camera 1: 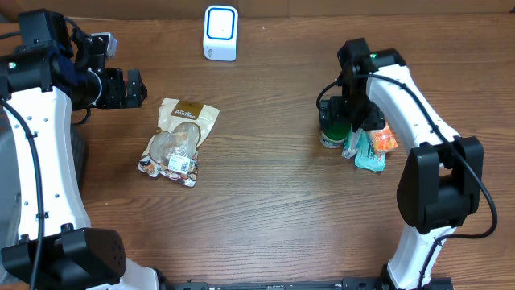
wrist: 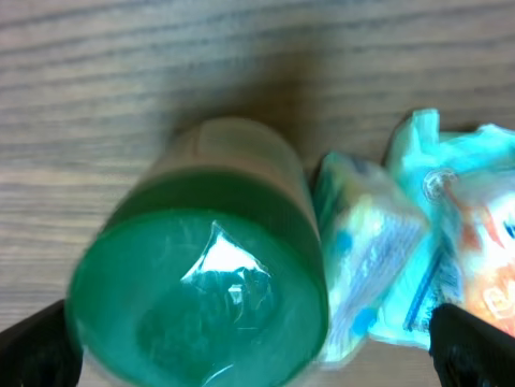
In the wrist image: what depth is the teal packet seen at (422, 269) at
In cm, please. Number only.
14.8

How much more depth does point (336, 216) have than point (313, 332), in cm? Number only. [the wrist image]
3.6

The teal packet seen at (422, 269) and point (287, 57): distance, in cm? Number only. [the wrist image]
10.6

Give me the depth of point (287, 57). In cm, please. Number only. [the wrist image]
14.0

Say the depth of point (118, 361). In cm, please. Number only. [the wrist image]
8.7

